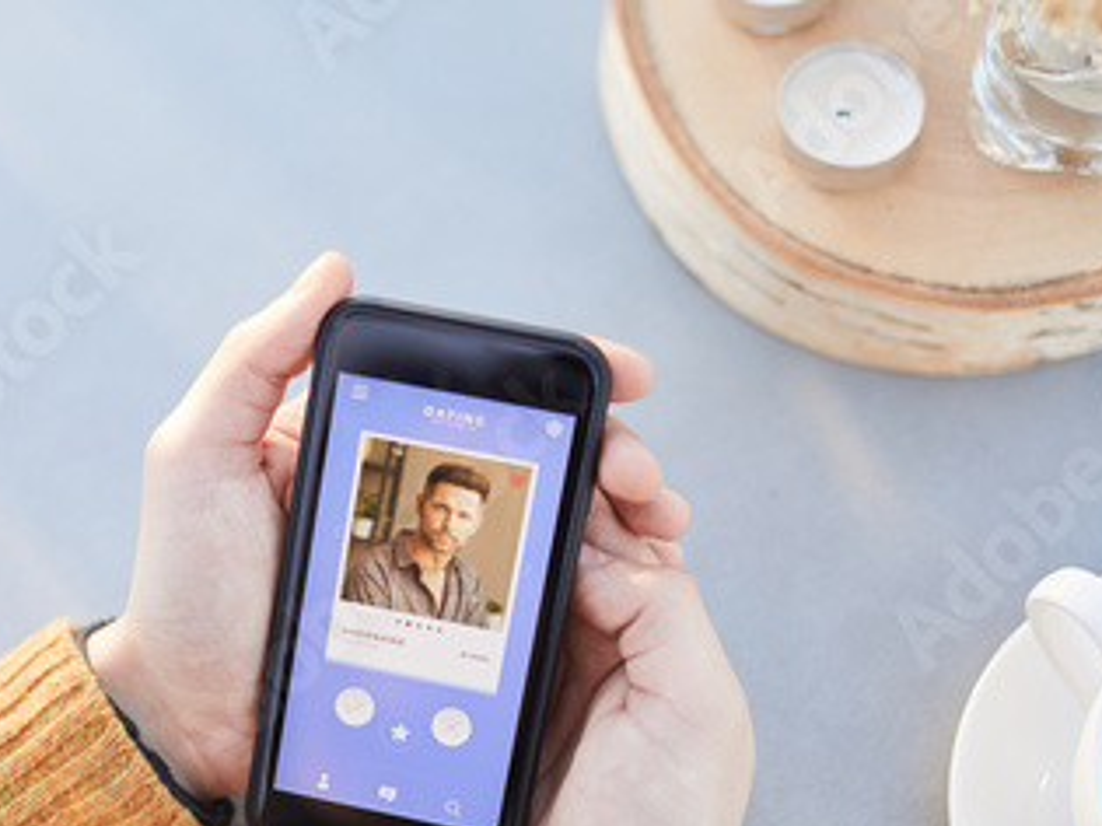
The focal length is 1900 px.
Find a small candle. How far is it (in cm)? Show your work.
Location: (851, 113)
Opposite edges: (802, 173), (897, 57)
Size in pixels = √((897 − 802)² + (173 − 57)²) = 150 px
Real size ≈ 3.9 cm
Depth = focal length × real size / size in pixels = 1900 × 3.9 / 150 = 49.4 cm
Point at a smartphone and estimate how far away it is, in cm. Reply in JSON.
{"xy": [421, 593], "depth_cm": 47.5}
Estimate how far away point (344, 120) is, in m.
0.551
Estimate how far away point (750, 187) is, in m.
0.495
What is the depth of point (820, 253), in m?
0.490
